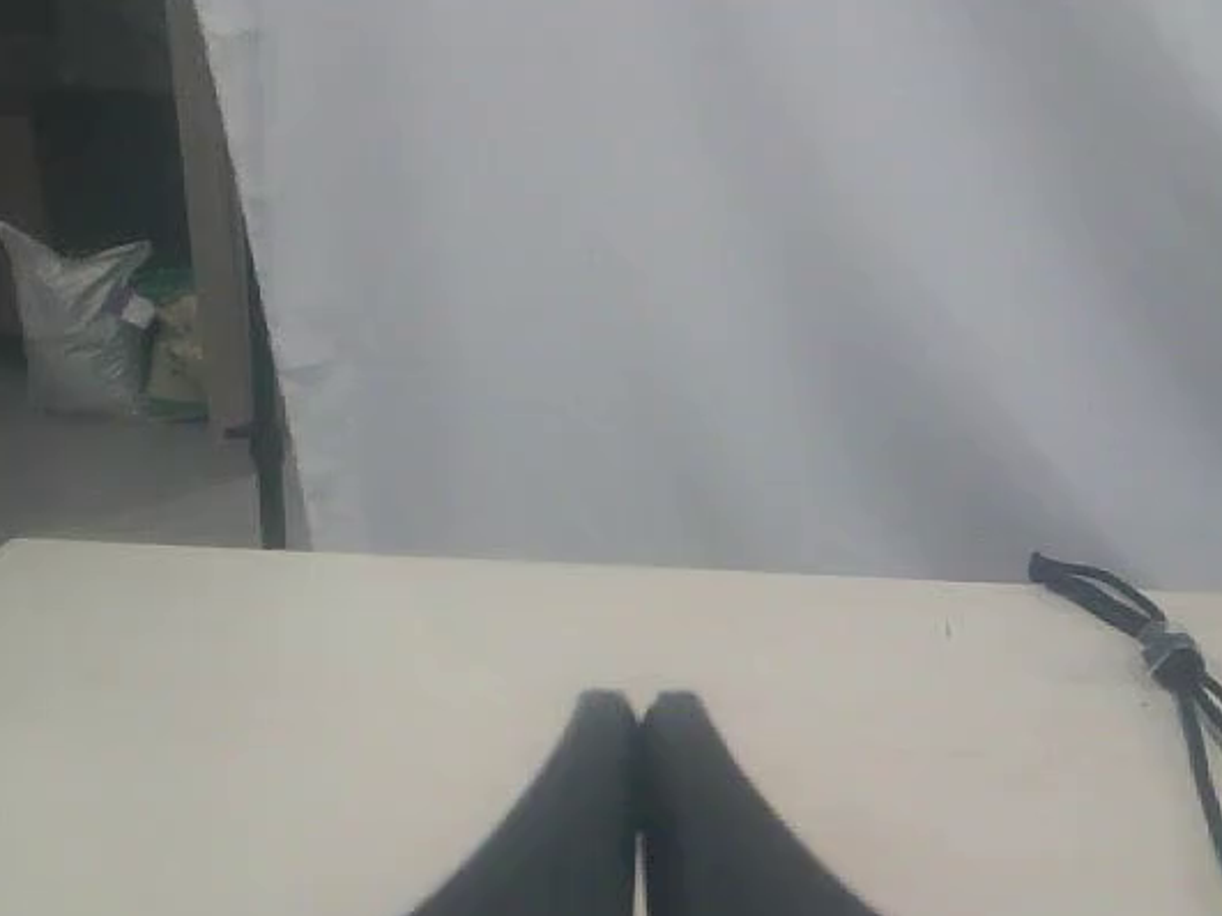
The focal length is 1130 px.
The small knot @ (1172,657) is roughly 1.1 inches across.
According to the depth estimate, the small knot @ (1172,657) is 23.4 inches from the camera.
